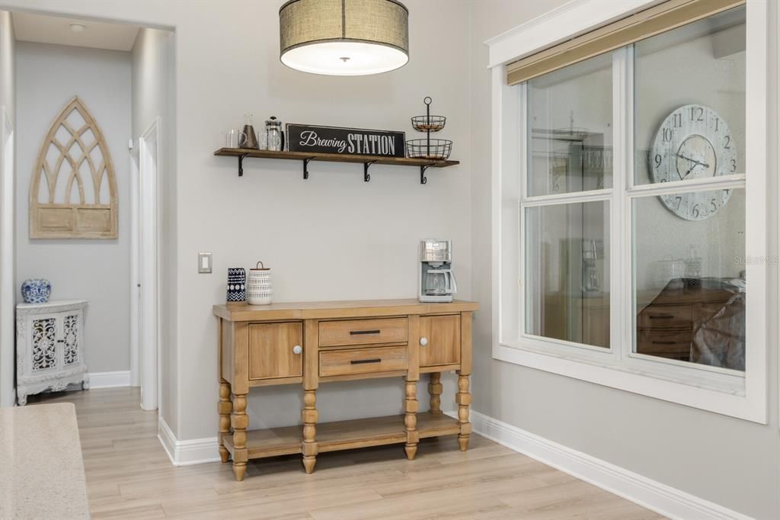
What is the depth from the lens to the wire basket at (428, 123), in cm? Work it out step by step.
Edge pixels: (411, 123), (445, 123)
Physical size across the view: about 21.4 cm
Size in pixels = 445 - 411 = 34 px
Focal length: about 710 px
Depth = focal length * physical size / size in pixels = 710 * 21.4 / 34 = 446.9 cm
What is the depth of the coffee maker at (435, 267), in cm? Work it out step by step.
Edge pixels: (436, 239), (436, 302)
Physical size across the view: about 36.2 cm
Size in pixels = 302 - 239 = 63 px
Depth = focal length * physical size / size in pixels = 710 * 36.2 / 63 = 408.0 cm
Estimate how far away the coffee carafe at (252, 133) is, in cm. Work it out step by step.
Edge pixels: (249, 114), (252, 149)
Physical size across the view: about 19.1 cm
Size in pixels = sqrt((252 - 249)^2 + (149 - 114)^2) = 35 px
Depth = focal length * physical size / size in pixels = 710 * 19.1 / 35 = 387.5 cm
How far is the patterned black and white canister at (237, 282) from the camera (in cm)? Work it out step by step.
Edge pixels: (236, 267), (236, 302)
Physical size across the view: about 19.1 cm
Size in pixels = 302 - 267 = 35 px
Depth = focal length * physical size / size in pixels = 710 * 19.1 / 35 = 387.5 cm
